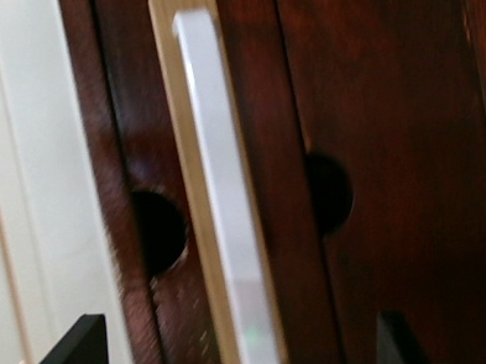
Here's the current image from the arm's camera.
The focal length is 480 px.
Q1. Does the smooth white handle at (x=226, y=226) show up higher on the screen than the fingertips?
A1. Yes.

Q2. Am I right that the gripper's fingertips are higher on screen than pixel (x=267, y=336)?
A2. Yes.

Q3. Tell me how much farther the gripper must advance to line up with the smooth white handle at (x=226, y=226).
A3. Something like 26 millimeters.

